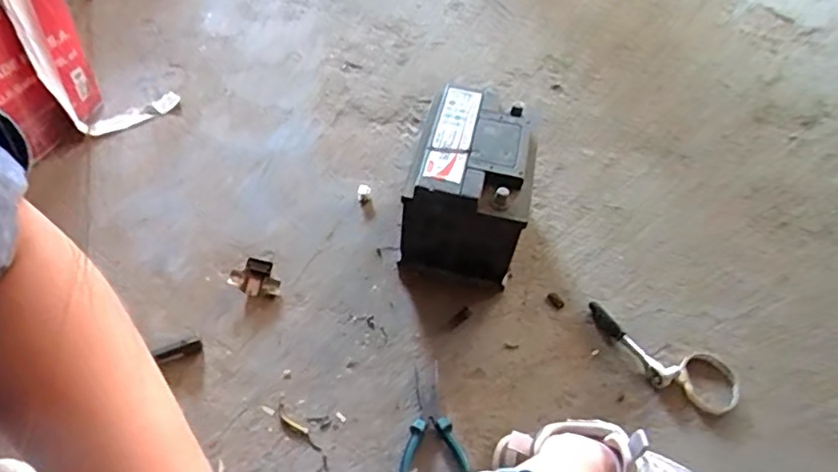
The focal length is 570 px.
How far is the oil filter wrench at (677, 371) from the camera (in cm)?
79.6
